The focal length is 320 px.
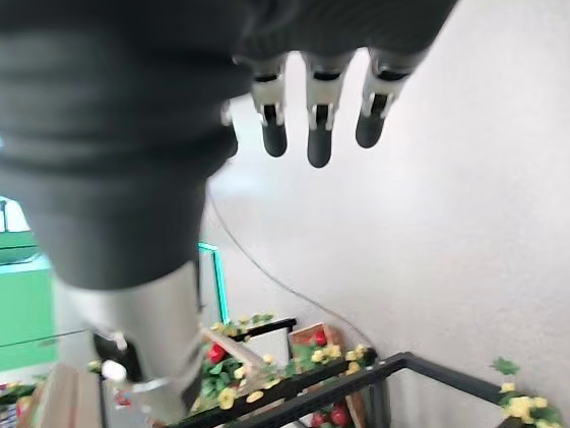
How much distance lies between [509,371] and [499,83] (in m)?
0.60

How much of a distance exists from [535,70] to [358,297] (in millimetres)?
710

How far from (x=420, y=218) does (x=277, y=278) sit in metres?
0.76

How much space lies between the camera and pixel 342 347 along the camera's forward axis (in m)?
1.08

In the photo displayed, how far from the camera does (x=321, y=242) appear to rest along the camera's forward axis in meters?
1.18

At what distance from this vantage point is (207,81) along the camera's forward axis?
65 millimetres

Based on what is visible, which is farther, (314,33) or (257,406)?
(257,406)

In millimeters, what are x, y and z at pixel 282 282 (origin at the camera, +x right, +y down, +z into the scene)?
(-8, 302, 1406)

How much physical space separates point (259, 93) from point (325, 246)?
103.4 cm

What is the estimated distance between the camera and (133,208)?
0.223 ft

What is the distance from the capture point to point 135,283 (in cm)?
7.9

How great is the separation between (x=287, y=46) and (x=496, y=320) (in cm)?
79.9

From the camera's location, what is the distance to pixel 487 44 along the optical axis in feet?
2.32

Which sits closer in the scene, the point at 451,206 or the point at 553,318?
the point at 553,318

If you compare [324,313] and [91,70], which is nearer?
[91,70]

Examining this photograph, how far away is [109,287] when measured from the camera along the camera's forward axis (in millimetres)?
78

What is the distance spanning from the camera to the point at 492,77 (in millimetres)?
701

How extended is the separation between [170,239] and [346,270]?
1.03 meters

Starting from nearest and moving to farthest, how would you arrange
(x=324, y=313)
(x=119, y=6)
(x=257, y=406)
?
1. (x=119, y=6)
2. (x=257, y=406)
3. (x=324, y=313)

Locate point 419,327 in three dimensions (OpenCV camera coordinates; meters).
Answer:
(0.353, 0.301, 0.844)

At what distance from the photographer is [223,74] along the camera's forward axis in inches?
2.64

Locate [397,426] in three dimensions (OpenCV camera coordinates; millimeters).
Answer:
(327, 617, 917)

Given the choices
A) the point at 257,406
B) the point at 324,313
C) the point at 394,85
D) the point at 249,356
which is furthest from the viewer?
the point at 324,313
